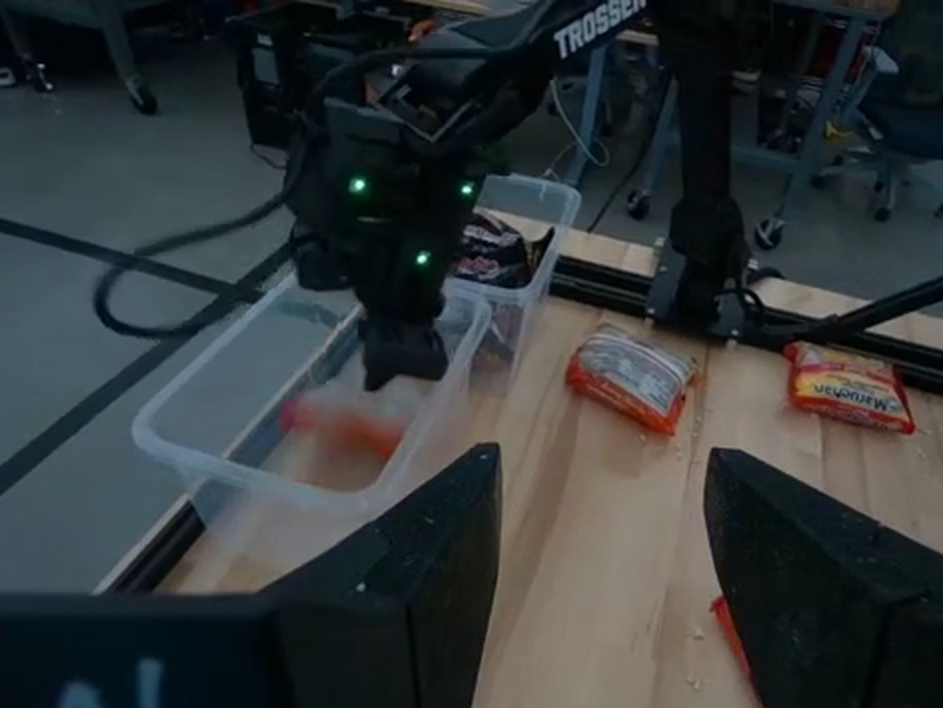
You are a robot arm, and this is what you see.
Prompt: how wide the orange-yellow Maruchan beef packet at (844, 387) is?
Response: 12.6 cm

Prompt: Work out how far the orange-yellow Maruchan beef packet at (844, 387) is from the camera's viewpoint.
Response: 73.3 cm

